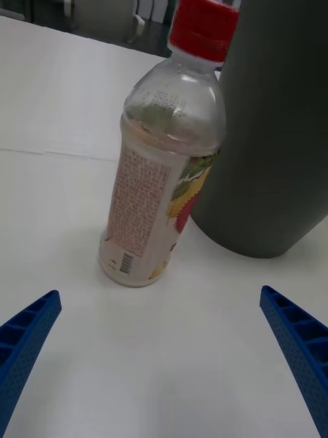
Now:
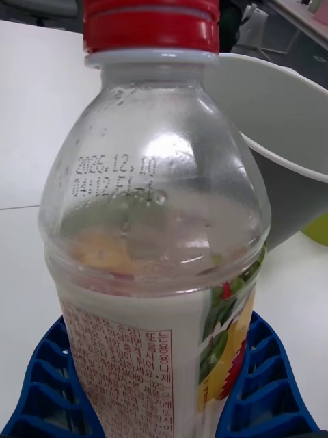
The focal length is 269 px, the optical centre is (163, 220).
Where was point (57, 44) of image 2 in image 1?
[111, 53]
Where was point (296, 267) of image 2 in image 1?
out of view
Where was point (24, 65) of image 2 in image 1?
[79, 60]
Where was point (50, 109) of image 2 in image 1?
[95, 91]
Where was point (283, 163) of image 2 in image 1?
out of view
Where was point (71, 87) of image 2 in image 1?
[118, 79]
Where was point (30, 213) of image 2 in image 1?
[56, 158]
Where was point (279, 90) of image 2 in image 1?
out of view
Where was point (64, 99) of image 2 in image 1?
[110, 86]
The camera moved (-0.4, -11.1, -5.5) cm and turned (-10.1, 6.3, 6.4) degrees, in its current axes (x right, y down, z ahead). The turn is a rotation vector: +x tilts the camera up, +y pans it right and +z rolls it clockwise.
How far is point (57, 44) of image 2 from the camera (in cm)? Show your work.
Match in image 1: (111, 53)
Lens distortion: small
Corrected for the turn = (111, 53) rotated by (10.1, -6.3, -6.4) degrees = (45, -19)
Shift in y = -19 - 44 = -63 px
Pixels from centre = -19 - 220 = -239 px
Depth = (focal length * move down - pixels from centre * move ahead) / shift = (269 * (-11.1) - (-239) * (-5.5)) / (-63) = (-2985.9 - 1314.5) / (-63) = -4300.4 / (-63) = 68.3 cm
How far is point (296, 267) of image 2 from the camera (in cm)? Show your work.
Match in image 1: out of view, so can't triangulate
Estimated depth ≈ 43.8 cm
